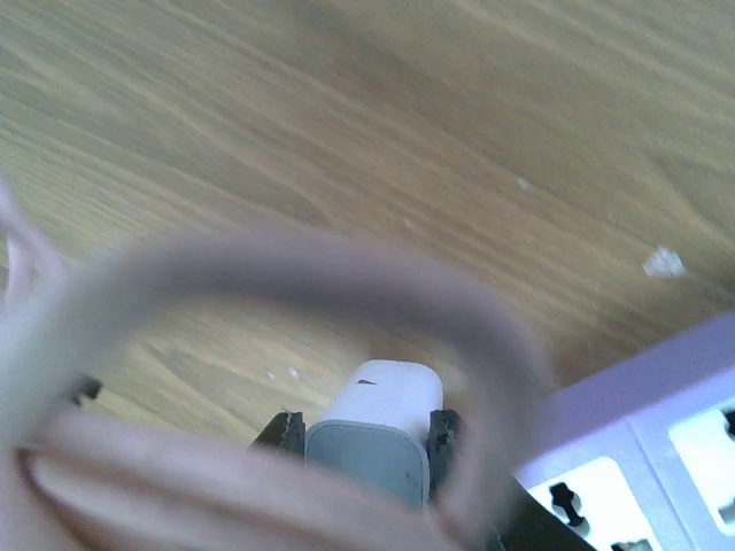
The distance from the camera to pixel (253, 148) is 0.151 meters.
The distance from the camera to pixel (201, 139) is 0.153 meters.
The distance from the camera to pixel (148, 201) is 0.157 meters.
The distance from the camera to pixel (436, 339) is 0.153 meters.
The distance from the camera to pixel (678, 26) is 0.134 meters.
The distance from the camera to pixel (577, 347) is 0.148 meters.
